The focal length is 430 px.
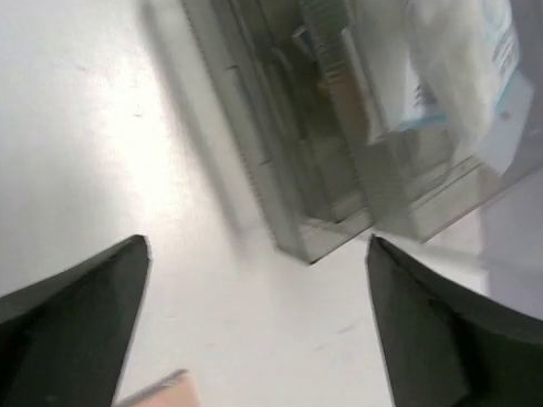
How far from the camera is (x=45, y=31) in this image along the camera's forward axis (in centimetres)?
33.0

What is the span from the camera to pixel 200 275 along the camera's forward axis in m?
0.403

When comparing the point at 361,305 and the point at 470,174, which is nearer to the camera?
the point at 470,174

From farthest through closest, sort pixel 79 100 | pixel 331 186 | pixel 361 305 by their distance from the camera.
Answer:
pixel 361 305 > pixel 331 186 > pixel 79 100

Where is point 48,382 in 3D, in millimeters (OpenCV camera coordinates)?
(-43, 35, 84)

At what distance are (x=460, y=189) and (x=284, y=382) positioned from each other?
27.2 centimetres

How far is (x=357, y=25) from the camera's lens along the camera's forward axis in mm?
272

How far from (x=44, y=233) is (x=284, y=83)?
0.813ft

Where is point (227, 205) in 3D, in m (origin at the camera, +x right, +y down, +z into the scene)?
(-0.041, 0.001, 0.408)

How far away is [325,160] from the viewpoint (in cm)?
39.4

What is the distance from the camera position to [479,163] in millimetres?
305

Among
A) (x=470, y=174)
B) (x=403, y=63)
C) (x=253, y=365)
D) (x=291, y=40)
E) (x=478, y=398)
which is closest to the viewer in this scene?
(x=478, y=398)

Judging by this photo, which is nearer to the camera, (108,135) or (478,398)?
(478,398)

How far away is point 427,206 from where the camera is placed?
12.06 inches

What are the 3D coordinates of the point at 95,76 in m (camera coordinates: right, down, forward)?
(-0.142, -0.102, 0.349)

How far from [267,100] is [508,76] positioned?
206 mm

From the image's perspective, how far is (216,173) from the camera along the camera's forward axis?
40.1 cm

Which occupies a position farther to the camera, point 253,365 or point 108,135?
point 253,365

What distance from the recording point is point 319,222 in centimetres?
43.2

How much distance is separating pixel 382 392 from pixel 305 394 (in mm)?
109

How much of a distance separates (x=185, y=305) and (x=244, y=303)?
0.195ft

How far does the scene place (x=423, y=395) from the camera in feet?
0.308

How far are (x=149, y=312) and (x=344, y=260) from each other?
210 mm
